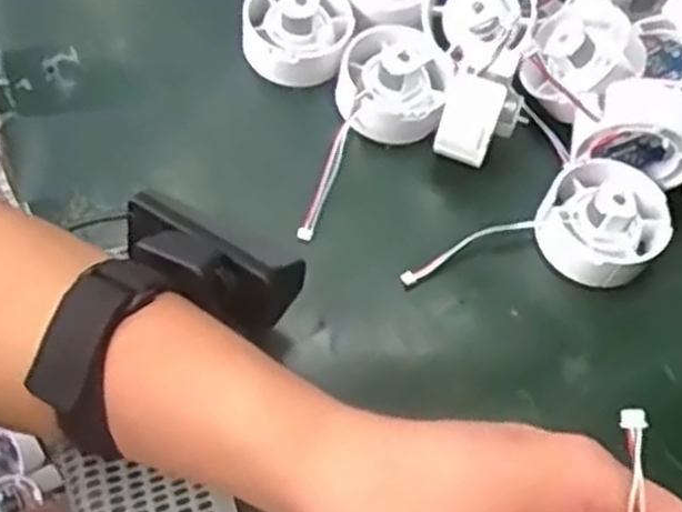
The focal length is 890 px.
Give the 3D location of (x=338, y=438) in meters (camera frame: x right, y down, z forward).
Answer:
(-0.001, 0.055, 0.266)

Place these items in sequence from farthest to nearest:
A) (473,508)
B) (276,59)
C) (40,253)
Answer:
(276,59) → (40,253) → (473,508)

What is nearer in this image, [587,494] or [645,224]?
[587,494]

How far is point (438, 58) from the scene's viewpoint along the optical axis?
44.8cm

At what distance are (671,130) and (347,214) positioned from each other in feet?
0.484

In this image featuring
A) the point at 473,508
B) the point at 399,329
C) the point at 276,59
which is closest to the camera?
the point at 473,508

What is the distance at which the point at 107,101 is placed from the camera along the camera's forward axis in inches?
17.20

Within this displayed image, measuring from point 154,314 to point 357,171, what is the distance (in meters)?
0.155

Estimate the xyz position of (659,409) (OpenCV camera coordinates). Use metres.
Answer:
(0.132, 0.064, 0.371)

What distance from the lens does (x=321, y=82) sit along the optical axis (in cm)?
44.6

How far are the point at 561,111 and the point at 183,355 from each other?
0.237m

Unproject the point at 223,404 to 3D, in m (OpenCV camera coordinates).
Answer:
(-0.037, 0.047, 0.276)

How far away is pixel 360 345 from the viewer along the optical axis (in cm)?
38.9

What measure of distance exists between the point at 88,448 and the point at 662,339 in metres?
0.241

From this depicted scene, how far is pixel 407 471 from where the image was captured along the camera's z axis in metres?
0.251

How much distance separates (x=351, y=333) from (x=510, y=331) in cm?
7.0

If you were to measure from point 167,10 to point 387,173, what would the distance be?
0.151 m

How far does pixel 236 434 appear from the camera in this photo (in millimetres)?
273

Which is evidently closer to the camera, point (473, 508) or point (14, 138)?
point (473, 508)

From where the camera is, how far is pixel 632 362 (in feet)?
1.247

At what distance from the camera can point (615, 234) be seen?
0.400 metres

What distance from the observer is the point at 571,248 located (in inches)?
15.81
